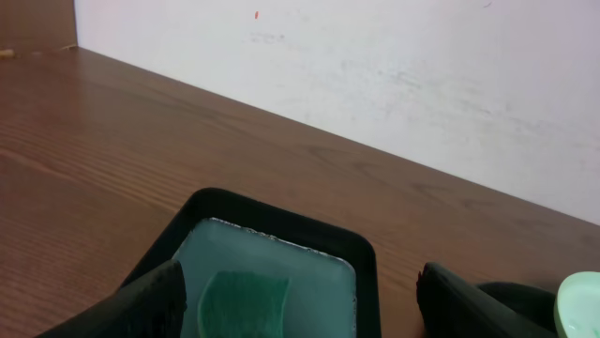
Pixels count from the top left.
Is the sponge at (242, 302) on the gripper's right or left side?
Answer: I'm going with left.
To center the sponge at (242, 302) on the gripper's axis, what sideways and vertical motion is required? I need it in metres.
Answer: Go 0.045 metres to the left and 0.120 metres down.
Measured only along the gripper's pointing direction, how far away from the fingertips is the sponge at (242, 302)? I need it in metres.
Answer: 0.091 metres ahead.
